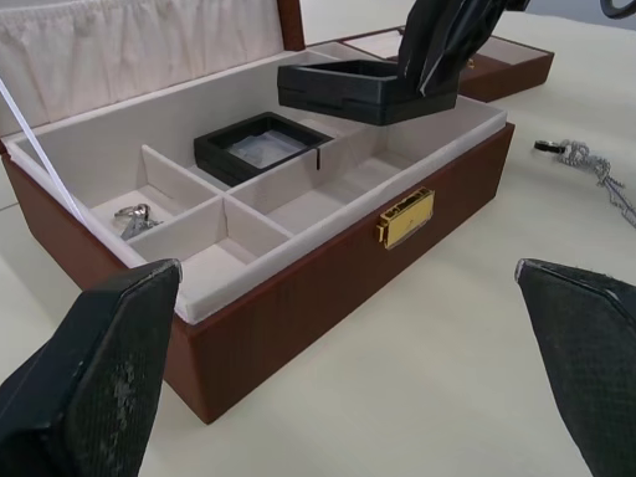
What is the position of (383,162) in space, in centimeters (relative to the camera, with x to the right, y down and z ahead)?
(4.4, -5.2, 33.1)

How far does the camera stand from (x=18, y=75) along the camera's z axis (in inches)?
9.93

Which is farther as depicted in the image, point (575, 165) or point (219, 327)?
point (575, 165)

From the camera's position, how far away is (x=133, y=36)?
0.289 meters

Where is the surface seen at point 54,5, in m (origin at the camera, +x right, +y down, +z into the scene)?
(-0.142, -0.126, 0.256)

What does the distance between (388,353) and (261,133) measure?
0.193 meters

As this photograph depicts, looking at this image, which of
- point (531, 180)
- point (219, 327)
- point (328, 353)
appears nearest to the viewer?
point (219, 327)

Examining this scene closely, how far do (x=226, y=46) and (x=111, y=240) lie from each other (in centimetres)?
21.0

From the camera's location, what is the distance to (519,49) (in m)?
0.472

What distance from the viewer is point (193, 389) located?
0.174 meters

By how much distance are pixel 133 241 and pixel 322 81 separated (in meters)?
0.124

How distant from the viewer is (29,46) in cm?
25.2

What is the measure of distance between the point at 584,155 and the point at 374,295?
0.682 ft

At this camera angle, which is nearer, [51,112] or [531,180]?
[51,112]

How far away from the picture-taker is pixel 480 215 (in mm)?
295

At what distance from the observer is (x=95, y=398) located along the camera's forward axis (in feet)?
0.200

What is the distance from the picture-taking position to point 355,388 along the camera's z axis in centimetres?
19.9
